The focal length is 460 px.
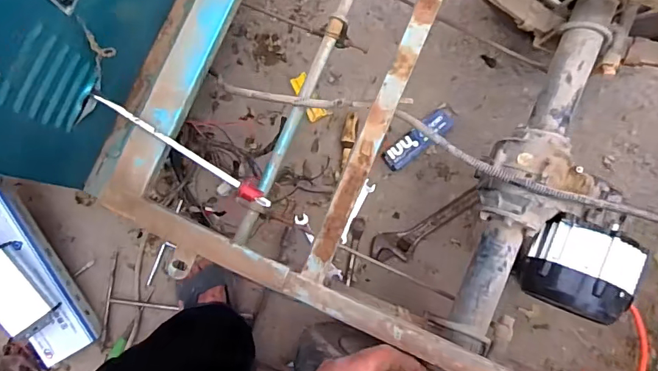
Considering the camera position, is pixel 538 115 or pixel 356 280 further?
pixel 356 280

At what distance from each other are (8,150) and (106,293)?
50.1cm

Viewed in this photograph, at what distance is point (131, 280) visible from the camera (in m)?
0.894

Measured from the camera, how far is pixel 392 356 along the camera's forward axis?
40.9cm

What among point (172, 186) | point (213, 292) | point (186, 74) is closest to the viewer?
point (186, 74)

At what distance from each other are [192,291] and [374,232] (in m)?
0.371

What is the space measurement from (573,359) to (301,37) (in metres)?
0.831

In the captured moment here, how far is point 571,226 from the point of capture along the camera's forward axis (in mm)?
684

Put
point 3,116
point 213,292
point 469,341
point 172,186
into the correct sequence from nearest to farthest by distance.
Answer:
point 3,116 → point 469,341 → point 213,292 → point 172,186

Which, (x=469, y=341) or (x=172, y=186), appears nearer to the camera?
(x=469, y=341)

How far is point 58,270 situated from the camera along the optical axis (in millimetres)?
844

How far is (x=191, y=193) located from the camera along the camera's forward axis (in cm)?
91.7

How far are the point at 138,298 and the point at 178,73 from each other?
1.685 feet

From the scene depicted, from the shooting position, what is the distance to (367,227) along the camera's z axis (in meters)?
0.927

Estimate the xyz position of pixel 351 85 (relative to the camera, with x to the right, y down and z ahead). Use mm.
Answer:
(42, -211, 979)

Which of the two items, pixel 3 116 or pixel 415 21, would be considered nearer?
pixel 3 116

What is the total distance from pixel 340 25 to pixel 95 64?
35.7cm

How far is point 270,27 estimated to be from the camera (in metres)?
0.981

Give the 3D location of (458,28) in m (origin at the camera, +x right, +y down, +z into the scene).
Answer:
(0.259, -0.321, 0.967)

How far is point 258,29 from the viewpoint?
98.1 centimetres

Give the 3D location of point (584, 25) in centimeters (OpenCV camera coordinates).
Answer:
(38.7, -24.5, 74.3)

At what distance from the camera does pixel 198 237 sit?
572 mm

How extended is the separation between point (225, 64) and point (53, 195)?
0.464 m
